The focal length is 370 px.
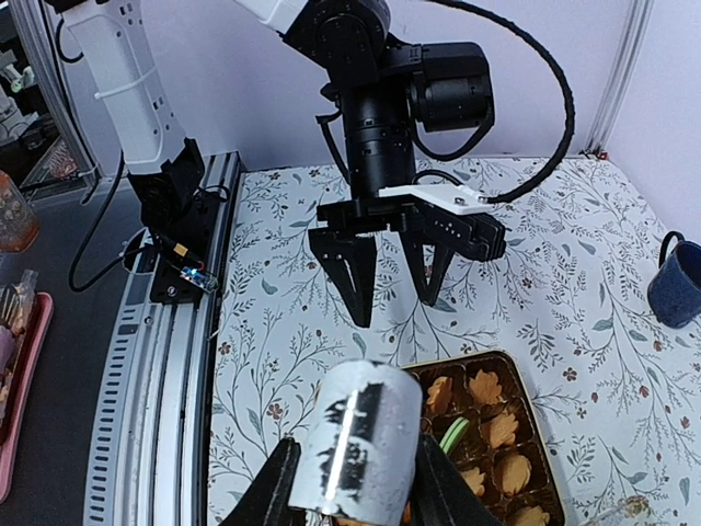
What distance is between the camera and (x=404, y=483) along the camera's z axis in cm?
6.9

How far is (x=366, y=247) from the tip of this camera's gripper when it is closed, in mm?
184

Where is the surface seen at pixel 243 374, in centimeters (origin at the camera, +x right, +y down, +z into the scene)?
(-11.1, 11.7, 36.3)

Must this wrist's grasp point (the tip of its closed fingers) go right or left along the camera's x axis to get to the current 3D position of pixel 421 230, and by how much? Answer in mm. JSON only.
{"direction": "right", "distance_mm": 51}

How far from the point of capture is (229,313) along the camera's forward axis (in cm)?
41.2

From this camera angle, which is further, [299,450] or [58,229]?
[58,229]

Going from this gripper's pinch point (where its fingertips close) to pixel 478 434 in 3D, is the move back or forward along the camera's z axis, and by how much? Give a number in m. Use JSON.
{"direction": "forward", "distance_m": 0.185}

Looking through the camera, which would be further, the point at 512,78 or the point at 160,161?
the point at 512,78

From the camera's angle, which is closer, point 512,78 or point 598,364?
point 598,364

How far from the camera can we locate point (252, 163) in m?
0.659

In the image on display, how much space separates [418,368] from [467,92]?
8.96 inches

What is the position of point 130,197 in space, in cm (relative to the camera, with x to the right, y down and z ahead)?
(-38.0, -10.8, 56.0)

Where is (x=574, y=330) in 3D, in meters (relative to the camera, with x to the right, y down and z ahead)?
(0.261, 0.082, 0.380)

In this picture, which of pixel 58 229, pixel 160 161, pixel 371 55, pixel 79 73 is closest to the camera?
pixel 371 55

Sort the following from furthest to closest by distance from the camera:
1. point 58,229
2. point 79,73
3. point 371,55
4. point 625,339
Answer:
1. point 58,229
2. point 79,73
3. point 625,339
4. point 371,55

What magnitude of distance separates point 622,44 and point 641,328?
20.55 inches

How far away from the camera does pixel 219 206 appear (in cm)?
52.6

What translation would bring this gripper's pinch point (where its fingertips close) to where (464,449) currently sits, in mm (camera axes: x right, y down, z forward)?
(92, 103, 177)

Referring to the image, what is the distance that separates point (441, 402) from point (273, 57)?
1.721 feet

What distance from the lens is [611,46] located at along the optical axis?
0.501m

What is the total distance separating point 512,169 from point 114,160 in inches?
28.23

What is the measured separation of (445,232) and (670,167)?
0.562m

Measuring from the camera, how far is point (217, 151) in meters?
0.629

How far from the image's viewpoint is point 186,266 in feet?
1.406

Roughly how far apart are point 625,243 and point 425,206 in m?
0.422

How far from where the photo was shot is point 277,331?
39.6 cm

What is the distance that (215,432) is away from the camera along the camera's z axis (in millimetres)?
321
